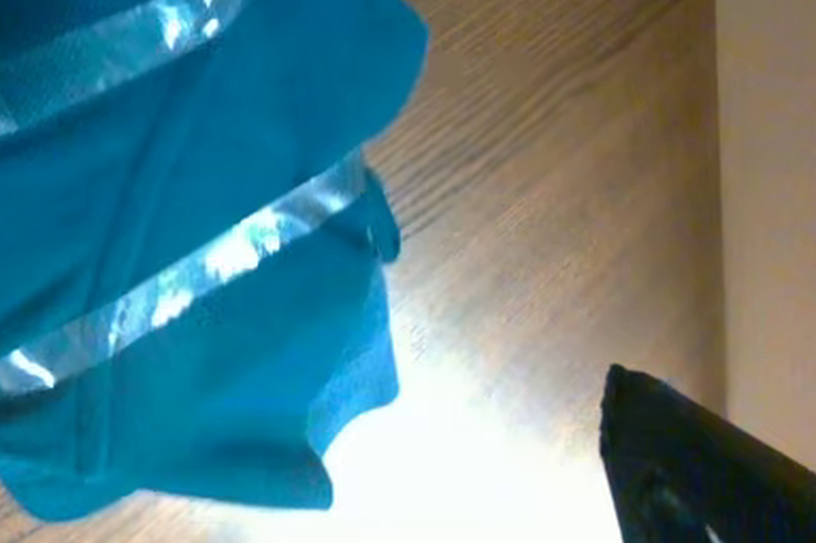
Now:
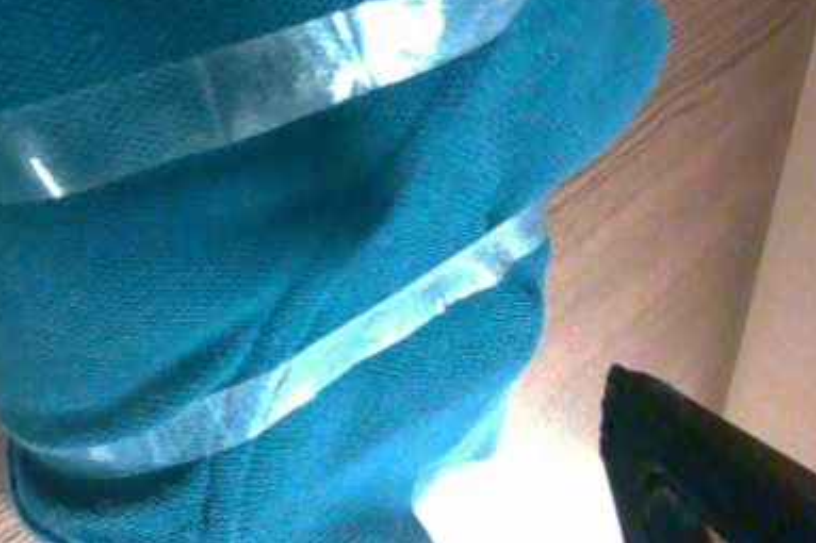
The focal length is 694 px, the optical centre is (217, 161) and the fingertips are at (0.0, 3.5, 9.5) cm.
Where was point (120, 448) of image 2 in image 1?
[1, 367]
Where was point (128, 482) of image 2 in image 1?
[19, 399]
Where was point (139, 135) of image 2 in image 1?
out of view
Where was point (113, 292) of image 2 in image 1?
out of view
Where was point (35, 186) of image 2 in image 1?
out of view
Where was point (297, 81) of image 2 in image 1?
[62, 80]
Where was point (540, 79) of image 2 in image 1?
[286, 67]
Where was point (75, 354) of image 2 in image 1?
out of view
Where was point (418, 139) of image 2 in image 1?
[180, 118]
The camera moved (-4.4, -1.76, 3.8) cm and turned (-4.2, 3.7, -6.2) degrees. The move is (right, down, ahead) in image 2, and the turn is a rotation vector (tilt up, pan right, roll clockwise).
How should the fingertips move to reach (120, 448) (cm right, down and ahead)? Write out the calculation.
Match in image 1: (1, 367)
Lens distortion: small
With the camera's turn undone = (1, 367) rotated by (4.2, -3.7, 6.2) degrees = (-63, 290)
Disparity in x = -63 − 120 = -183 px
Pixels from centre = -63 − 217 = -280 px
Depth = (focal length × move right − pixels from centre × move ahead) ÷ disparity = (694 × (-4.4) − (-280) × 3.8) ÷ (-183) = (-3053.6 − (-1064)) ÷ (-183) = -1989.6 ÷ (-183) = 10.9 cm
Right of the camera = (x − centre x) × depth ÷ focal length = (120 − 217) × 10.9 ÷ 694 = -1.5 cm
Down from the camera = (y − centre y) × depth ÷ focal length = (448 − 161) × 10.9 ÷ 694 = 4.5 cm
Offset = (right, down, depth) − fingertips = (-1.5, 4.5, 10.9) − (0.0, 3.5, 9.5) = (-1.5, 1.0, 1.4) cm
If I closed now, would that point be between the fingertips? maybe
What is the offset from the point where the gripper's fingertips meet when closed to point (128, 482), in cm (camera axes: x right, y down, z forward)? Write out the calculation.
Match in image 1: (19, 399)
Lens distortion: small
With the camera's turn undone = (19, 399) rotated by (4.2, -3.7, 6.2) degrees = (-48, 323)
Disparity in x = -48 − 128 = -176 px
Pixels from centre = -48 − 217 = -265 px
Depth = (focal length × move right − pixels from centre × move ahead) ÷ disparity = (694 × (-4.4) − (-265) × 3.8) ÷ (-176) = (-3053.6 − (-1007)) ÷ (-176) = -2046.6 ÷ (-176) = 11.6 cm
Right of the camera = (x − centre x) × depth ÷ focal length = (128 − 217) × 11.6 ÷ 694 = -1.5 cm
Down from the camera = (y − centre y) × depth ÷ focal length = (482 − 161) × 11.6 ÷ 694 = 5.4 cm
Offset = (right, down, depth) − fingertips = (-1.5, 5.4, 11.6) − (0.0, 3.5, 9.5) = (-1.5, 1.9, 2.1) cm
If I closed now, would that point be between the fingertips? no
